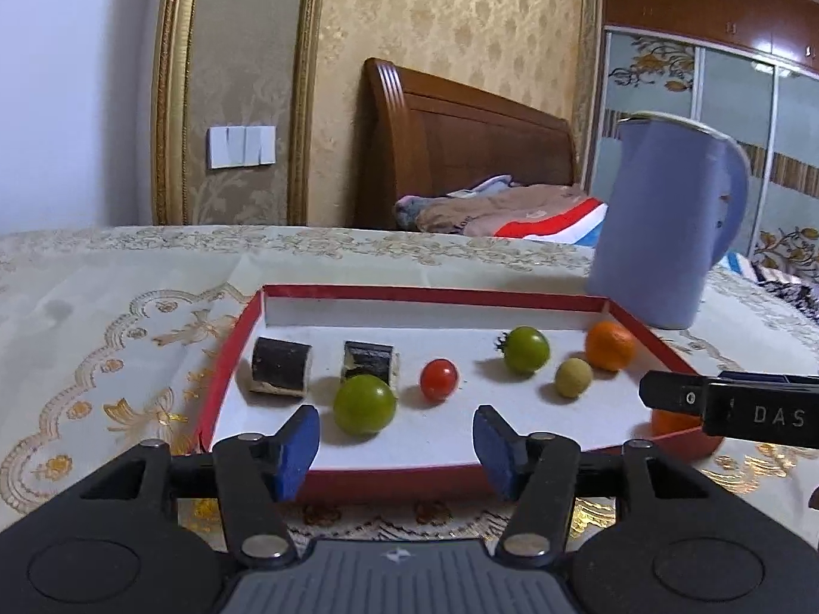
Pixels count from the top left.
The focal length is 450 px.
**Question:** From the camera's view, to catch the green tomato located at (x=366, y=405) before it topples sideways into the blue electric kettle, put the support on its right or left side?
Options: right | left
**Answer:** right

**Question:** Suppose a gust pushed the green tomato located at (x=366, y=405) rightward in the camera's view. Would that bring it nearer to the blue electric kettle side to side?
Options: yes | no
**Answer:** yes

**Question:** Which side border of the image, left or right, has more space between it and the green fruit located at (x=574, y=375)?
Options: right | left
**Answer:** left

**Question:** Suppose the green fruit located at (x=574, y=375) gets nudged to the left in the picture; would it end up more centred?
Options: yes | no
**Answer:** yes

